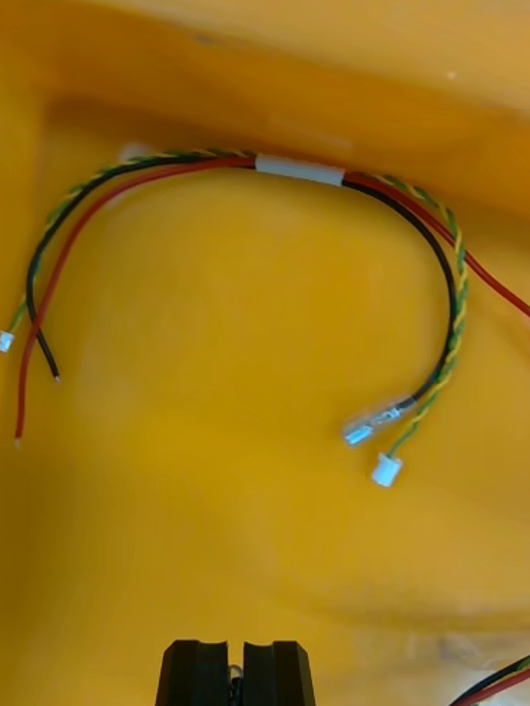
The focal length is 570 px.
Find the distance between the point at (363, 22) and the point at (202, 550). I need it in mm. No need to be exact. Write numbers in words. One hundred forty-seven millimetres.
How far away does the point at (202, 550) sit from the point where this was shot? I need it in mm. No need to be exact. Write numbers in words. One hundred seventy-five millimetres.
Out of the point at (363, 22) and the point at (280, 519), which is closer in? The point at (363, 22).
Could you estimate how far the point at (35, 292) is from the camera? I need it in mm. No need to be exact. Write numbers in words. One hundred sixty-seven millimetres.
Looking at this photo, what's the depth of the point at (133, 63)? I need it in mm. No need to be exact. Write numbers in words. One hundred sixteen millimetres.
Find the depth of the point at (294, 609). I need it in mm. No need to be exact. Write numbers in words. One hundred seventy-five millimetres.
